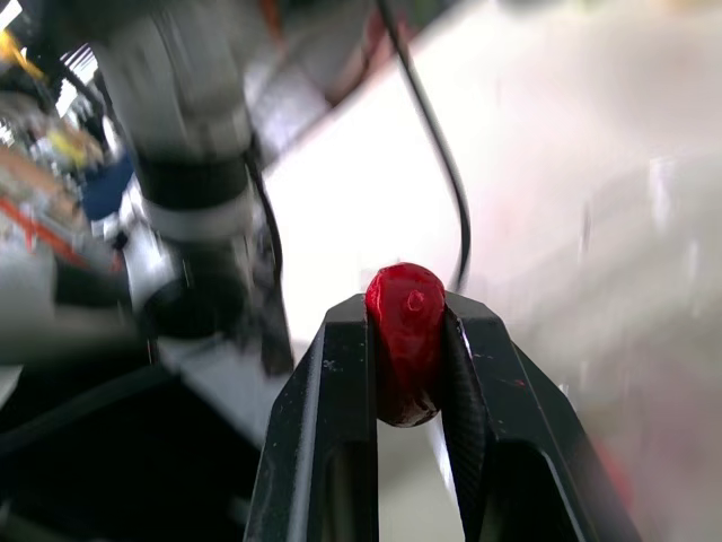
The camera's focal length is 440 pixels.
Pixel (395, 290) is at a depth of 7.9 cm.
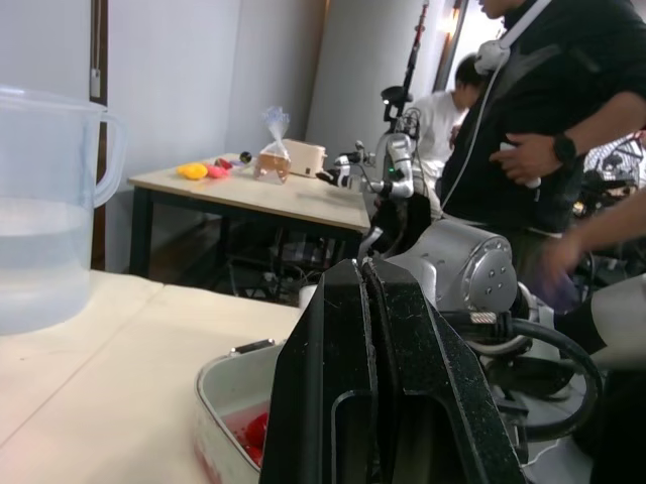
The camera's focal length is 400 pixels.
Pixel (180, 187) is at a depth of 125.3 cm.
